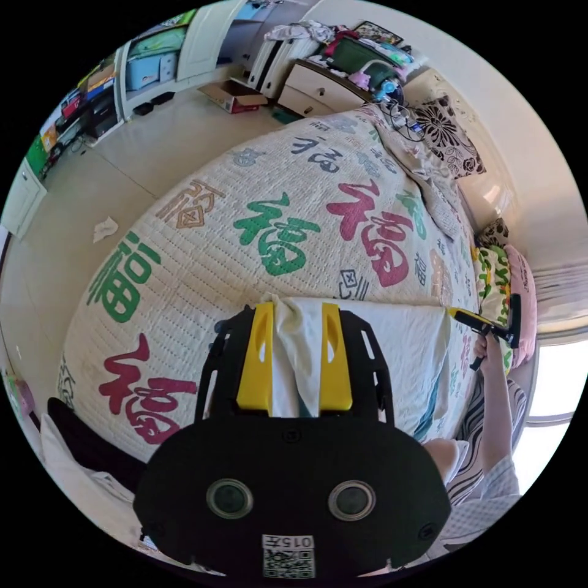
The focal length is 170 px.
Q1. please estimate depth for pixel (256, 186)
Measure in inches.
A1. 9.8 inches

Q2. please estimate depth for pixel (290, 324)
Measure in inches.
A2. 8.5 inches

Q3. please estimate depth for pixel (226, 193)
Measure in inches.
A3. 9.0 inches

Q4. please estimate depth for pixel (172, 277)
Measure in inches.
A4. 7.4 inches

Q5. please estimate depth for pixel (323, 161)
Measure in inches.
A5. 12.6 inches

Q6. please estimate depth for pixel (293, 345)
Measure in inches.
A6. 8.7 inches

